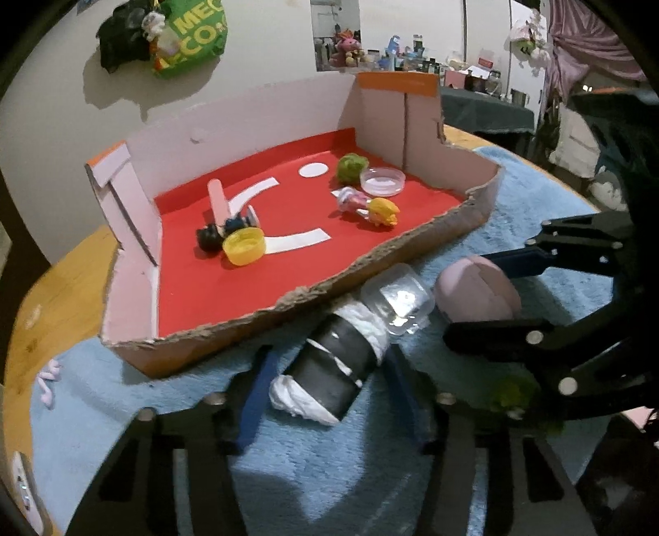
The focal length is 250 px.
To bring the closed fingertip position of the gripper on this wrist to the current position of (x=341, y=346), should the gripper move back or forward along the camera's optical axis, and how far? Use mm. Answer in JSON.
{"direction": "back", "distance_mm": 26}

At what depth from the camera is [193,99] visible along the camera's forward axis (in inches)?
30.28

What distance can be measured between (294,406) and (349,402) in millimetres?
23

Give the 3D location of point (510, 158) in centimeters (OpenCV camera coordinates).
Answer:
(29.2, -20.9, 29.2)

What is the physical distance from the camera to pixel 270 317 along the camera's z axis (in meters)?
0.105

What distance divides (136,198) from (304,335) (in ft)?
0.662

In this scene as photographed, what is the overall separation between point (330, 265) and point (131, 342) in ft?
0.397

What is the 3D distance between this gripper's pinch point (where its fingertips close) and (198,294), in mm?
97

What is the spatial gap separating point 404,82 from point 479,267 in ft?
0.653

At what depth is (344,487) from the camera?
82 mm

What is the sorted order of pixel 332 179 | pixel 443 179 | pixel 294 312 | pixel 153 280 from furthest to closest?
pixel 332 179, pixel 443 179, pixel 153 280, pixel 294 312

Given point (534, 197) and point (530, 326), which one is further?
point (534, 197)

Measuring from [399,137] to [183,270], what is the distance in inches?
9.66

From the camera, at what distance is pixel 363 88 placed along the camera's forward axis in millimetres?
233

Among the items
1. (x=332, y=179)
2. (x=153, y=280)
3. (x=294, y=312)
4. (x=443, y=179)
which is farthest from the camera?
(x=332, y=179)

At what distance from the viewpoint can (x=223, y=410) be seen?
71 millimetres

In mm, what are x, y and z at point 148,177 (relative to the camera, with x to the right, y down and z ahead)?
(-192, -116, 196)

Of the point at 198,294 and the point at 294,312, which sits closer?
the point at 294,312

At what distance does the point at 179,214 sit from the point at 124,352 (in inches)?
7.59

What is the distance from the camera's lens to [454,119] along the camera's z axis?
2.472ft

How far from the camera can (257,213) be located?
8.27 inches

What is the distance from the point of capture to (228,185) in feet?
0.822

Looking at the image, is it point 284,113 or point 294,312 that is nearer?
point 294,312

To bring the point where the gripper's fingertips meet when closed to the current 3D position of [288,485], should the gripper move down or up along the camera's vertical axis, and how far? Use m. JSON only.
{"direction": "down", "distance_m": 0.051}

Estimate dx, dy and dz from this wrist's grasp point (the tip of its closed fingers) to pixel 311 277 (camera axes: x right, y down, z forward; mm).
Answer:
(-12, -41, 23)

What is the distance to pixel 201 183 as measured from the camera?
0.234m

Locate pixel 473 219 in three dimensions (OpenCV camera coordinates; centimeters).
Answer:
(10.3, -4.8, 15.6)
